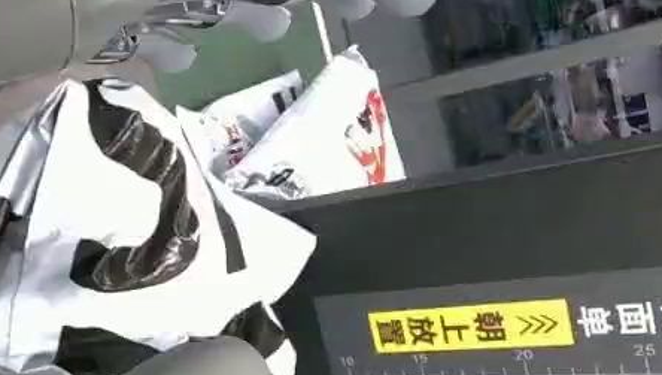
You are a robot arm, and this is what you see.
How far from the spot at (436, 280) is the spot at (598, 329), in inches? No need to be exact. Approximately 3 inches.
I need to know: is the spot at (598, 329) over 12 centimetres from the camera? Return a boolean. True
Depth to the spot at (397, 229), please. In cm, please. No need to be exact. Approximately 31 centimetres.
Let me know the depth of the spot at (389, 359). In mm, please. Approximately 323 millimetres.
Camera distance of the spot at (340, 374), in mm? Approximately 336 millimetres.
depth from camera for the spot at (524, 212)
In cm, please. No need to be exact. Approximately 29 centimetres.
